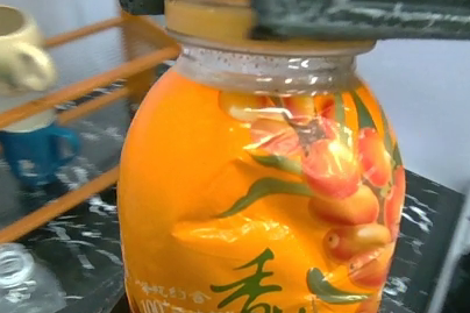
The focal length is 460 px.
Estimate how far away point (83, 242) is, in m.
0.627
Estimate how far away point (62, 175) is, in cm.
70.6
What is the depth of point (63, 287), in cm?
57.5
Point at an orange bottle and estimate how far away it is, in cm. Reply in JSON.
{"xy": [263, 173], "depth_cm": 7.6}
